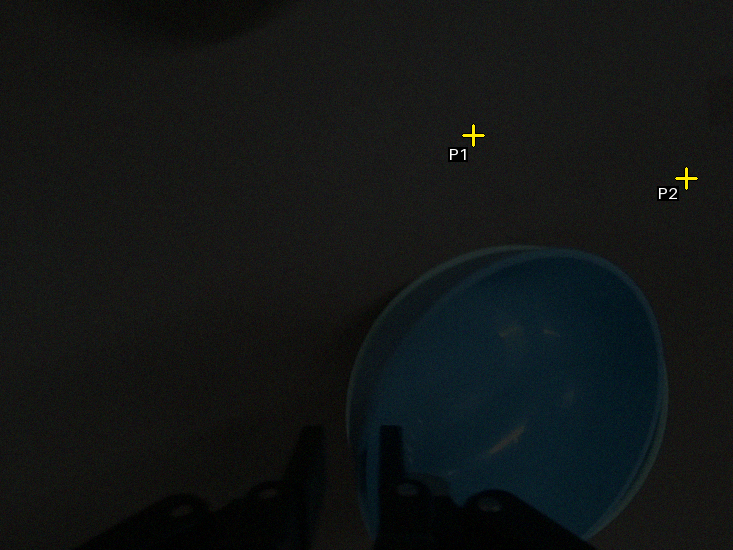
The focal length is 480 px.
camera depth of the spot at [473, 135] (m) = 0.237
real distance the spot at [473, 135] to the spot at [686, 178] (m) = 0.117
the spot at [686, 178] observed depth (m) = 0.246
